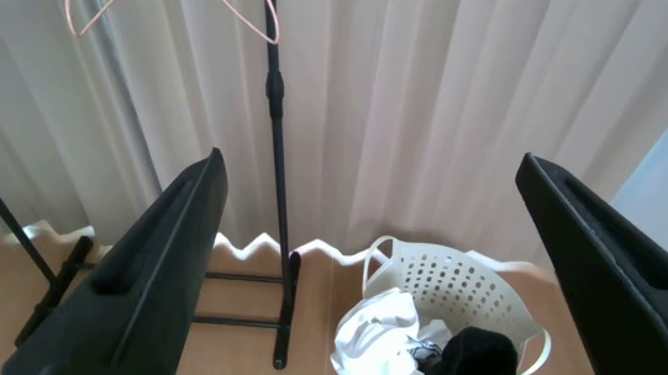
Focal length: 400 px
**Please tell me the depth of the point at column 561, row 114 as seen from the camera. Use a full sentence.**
The distance from the camera to the point at column 561, row 114 is 101.2 centimeters.

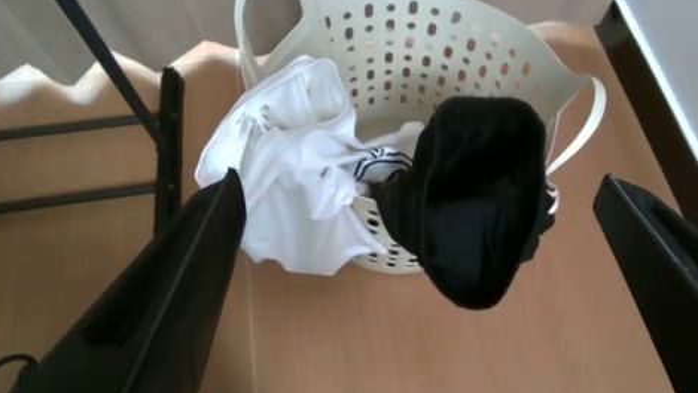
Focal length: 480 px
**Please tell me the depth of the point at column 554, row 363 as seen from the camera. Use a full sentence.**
The distance from the camera to the point at column 554, row 363 is 76.7 centimeters.

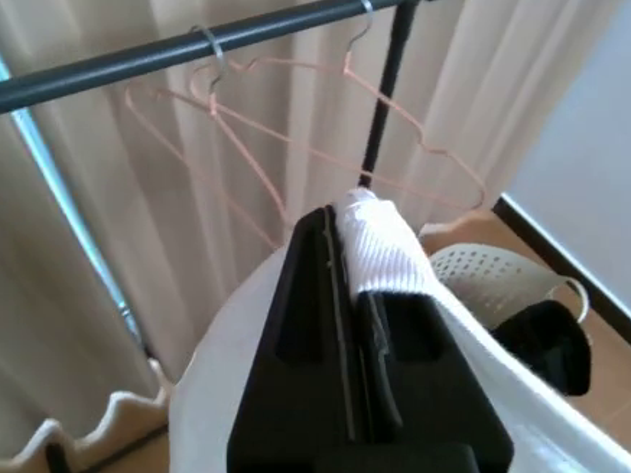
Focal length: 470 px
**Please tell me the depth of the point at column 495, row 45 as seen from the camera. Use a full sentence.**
The distance from the camera to the point at column 495, row 45 is 106.7 centimeters.

